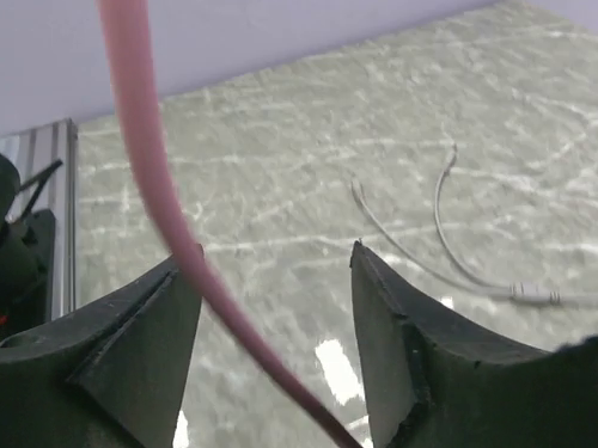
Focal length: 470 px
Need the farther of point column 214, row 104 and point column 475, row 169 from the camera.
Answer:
Point column 214, row 104.
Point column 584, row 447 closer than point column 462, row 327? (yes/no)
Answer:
Yes.
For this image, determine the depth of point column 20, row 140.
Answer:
Approx. 61.3 cm.
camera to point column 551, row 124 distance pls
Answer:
Approx. 50.8 cm.
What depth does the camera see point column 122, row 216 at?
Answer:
Approx. 48.6 cm.
